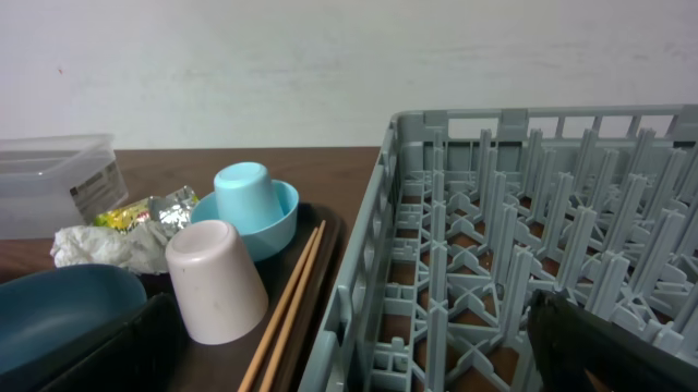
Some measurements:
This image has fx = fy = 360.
Q: Relative to the camera, where is the white cup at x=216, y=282? Axes are x right, y down, z forward; units are cm.
A: (-9.7, 6.6, 26.4)
